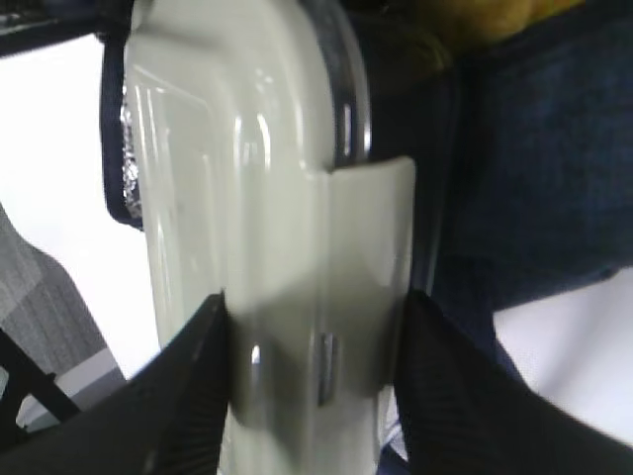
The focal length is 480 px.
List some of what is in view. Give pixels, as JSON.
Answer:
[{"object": "yellow pear", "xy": [484, 15]}]

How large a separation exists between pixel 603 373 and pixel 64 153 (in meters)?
0.32

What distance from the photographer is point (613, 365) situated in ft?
0.60

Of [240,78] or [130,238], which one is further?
[130,238]

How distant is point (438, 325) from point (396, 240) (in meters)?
0.02

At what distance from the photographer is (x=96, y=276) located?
309mm

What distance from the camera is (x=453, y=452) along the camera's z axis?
0.233ft

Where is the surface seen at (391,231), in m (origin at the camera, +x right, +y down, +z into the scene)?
(0.015, 0.002, 0.099)

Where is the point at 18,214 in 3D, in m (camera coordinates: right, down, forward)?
(-0.204, -0.004, 0.333)

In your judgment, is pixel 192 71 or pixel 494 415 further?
pixel 192 71

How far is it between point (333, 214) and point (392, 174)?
14 millimetres

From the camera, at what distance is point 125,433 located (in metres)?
0.06

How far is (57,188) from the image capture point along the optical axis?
319 millimetres

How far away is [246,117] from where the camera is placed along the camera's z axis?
9.2 cm

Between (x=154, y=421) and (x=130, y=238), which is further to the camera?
(x=130, y=238)

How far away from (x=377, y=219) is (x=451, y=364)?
0.03 meters

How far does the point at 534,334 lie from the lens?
19.5cm

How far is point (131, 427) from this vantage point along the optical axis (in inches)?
2.61
